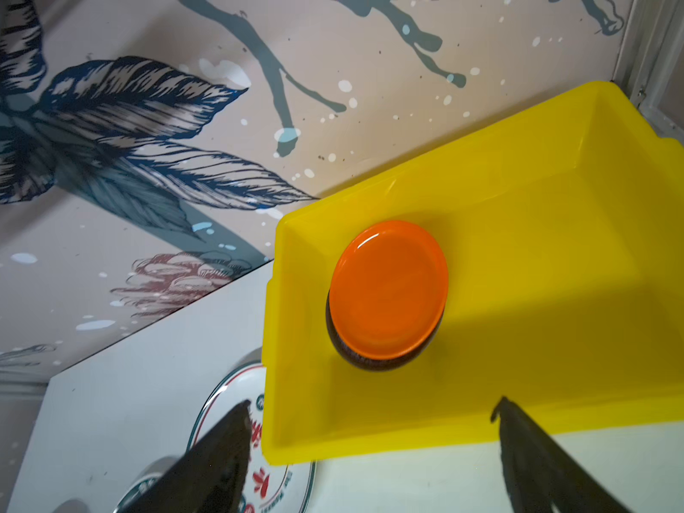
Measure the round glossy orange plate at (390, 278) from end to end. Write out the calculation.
Actual size ≈ 14.8 cm
Edge pixels: (373, 359), (404, 221)
Apparent size = sqrt((404 - 373)^2 + (359 - 221)^2) = 141 px
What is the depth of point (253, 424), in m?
0.366
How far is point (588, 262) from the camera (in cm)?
28.5
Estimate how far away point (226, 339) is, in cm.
45.3
